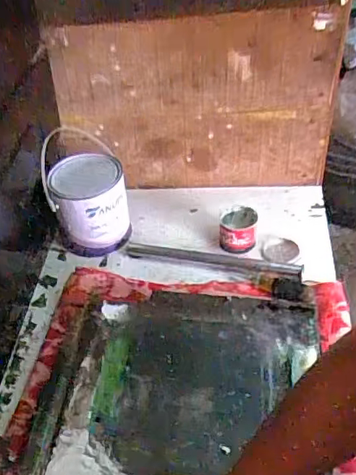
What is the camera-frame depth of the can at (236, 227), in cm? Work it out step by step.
Opposite edges: (238, 205), (238, 254)
Actual span parallel to the image plane ≈ 9.4 cm
Span in pixels = 254 − 205 = 49 px
Focal length ≈ 500 px
Depth = focal length × actual span / span in pixels = 500 × 9.4 / 49 = 95.9 cm
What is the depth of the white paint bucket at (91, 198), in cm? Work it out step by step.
Opposite edges: (74, 127), (95, 255)
Actual span parallel to the image plane ≈ 26.3 cm
Span in pixels = √((95 − 74)² + (255 − 127)²) = 130 px
Depth = focal length × actual span / span in pixels = 500 × 26.3 / 130 = 101.2 cm
